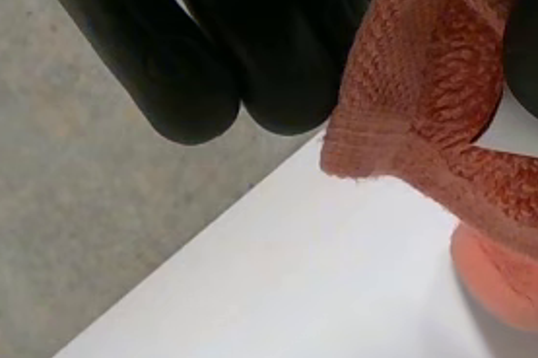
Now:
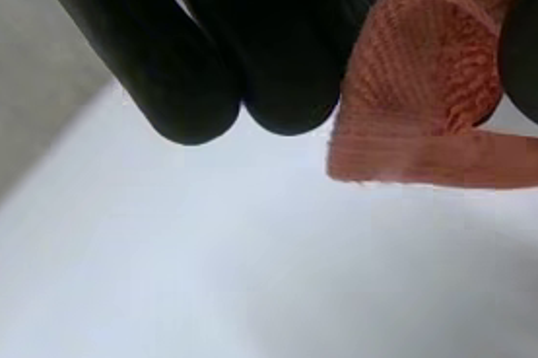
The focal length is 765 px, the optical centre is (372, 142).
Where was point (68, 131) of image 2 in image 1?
[126, 296]
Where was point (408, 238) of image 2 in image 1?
out of view
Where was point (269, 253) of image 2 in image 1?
out of view
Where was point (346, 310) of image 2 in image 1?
out of view
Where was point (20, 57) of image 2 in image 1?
[95, 224]
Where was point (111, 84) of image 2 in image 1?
[172, 257]
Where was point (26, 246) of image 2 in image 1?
out of view
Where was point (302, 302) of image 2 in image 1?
out of view
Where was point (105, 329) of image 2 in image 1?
out of view
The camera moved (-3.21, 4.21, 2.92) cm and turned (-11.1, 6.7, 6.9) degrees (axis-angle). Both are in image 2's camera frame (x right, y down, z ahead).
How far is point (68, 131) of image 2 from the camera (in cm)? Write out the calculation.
Same point in image 1: (126, 296)
Lens distortion: small
Corrected for the turn = (126, 296) rotated by (11.1, -6.7, -6.9) degrees = (42, 184)
Disparity in y = 184 - 131 = 53 px
Pixels from centre = 184 - 142 = 42 px
Depth = (focal length * move down - pixels from centre * move ahead) / disparity = (765 * 4.21 - 42 * 2.92) / 53 = (3220.65 - 122.64) / 53 = 3098.01 / 53 = 58.5 cm
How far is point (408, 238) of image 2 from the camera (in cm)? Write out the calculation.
Same point in image 1: out of view, so can't triangulate
Depth by eye ≈ 29.4 cm
